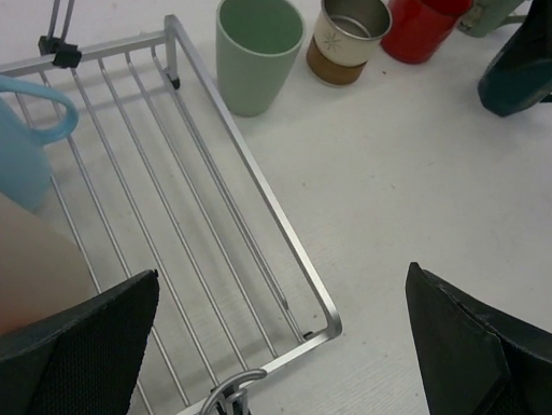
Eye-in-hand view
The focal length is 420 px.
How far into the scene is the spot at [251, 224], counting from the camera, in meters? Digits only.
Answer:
0.405
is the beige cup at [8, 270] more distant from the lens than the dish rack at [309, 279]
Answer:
no
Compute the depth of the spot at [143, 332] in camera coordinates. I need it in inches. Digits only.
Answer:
5.9
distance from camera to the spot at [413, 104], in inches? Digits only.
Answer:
19.9
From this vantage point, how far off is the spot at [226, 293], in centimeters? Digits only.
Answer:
37.3
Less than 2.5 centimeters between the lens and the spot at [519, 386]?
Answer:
no
